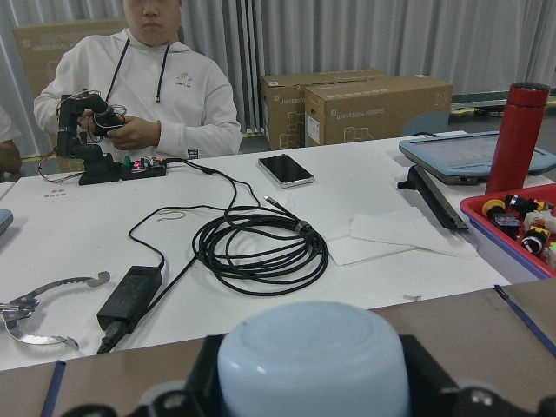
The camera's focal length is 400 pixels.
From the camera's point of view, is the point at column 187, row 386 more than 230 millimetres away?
no
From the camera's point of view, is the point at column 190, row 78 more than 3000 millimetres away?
no
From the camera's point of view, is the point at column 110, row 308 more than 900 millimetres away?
no
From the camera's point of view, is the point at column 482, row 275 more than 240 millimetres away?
yes
